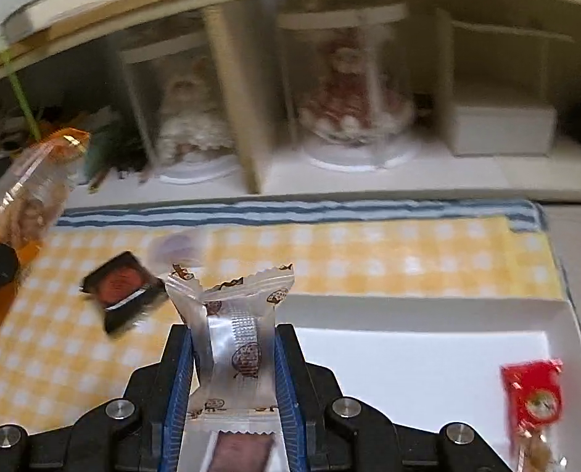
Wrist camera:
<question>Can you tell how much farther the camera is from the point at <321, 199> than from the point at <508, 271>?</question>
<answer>12.6 centimeters.</answer>
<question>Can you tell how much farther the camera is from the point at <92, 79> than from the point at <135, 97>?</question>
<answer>19.1 centimeters.</answer>
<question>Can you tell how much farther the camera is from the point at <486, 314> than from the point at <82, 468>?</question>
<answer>24.6 centimeters.</answer>
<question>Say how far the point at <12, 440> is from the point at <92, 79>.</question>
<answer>80.2 centimeters.</answer>
